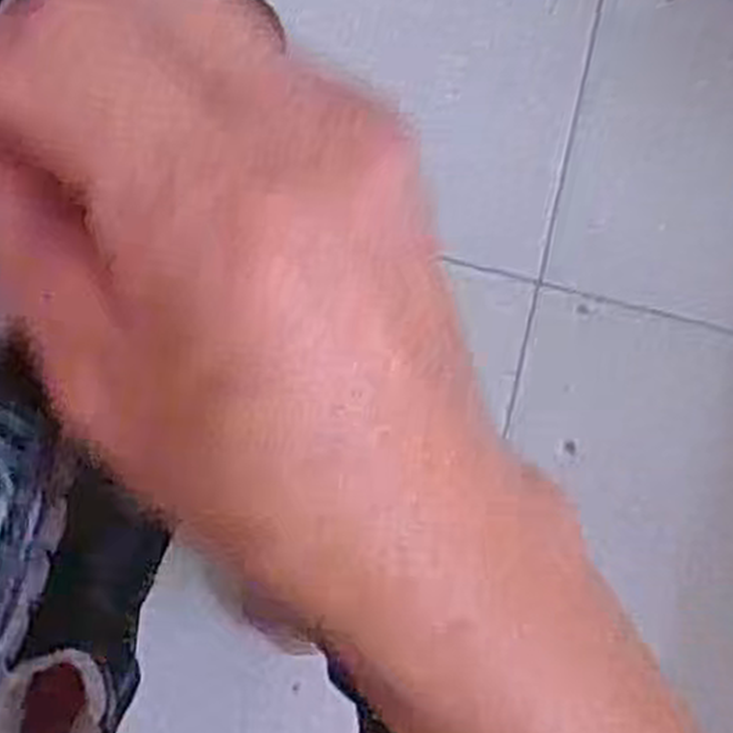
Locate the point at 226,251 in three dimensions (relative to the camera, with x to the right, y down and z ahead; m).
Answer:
(-0.019, -0.015, 0.143)

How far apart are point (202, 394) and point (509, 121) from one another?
2.454 ft

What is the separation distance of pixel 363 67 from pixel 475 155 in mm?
123

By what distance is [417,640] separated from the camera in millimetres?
174

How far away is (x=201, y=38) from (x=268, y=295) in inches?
1.59

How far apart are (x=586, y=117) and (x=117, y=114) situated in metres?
0.724

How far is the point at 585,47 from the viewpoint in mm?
820

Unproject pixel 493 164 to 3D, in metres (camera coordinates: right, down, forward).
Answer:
(0.092, -0.153, 0.879)

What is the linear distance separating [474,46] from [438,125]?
0.063 metres

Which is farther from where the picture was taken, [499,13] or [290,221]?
[499,13]

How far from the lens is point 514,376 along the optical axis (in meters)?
0.771

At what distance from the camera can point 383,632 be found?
0.172 m

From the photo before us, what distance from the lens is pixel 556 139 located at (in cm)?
84.0

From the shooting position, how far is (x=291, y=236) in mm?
146

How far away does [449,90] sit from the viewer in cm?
89.2

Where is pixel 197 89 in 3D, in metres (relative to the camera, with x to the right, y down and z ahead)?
(-0.024, -0.038, 0.153)

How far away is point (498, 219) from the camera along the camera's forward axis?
880 millimetres

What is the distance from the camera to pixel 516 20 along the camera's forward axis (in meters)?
0.855

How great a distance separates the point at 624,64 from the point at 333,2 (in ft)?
0.784
